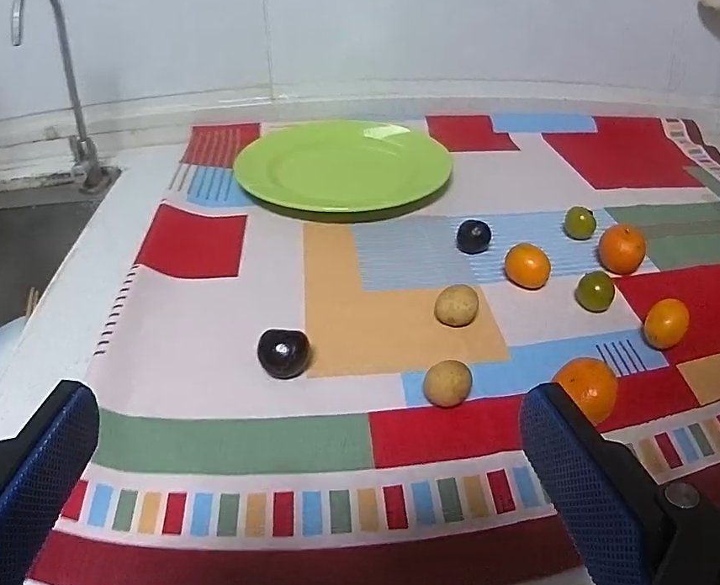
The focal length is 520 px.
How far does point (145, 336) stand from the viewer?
320 millimetres

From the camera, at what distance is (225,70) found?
0.57 meters

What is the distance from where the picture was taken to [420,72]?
0.60m

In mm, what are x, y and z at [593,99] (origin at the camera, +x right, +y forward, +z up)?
(327, 622, 254)

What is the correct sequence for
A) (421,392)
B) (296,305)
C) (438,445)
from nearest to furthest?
(438,445) → (421,392) → (296,305)

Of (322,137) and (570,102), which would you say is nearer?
(322,137)

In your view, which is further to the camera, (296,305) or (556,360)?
(296,305)

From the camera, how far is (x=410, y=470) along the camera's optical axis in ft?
0.83

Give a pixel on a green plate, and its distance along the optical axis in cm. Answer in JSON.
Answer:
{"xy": [342, 170], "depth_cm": 51.6}

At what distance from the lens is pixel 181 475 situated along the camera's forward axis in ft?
0.80

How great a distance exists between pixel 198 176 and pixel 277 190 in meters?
0.10

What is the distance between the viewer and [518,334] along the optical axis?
33.0cm

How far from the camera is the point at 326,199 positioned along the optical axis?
1.523 feet

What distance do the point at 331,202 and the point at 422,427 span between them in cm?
23.9

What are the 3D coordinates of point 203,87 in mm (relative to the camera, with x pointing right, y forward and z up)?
(-191, 578, 251)

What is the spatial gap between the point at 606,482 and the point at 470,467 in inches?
7.20

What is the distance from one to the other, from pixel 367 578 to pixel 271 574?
0.04m

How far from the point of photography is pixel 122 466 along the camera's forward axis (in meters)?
0.24
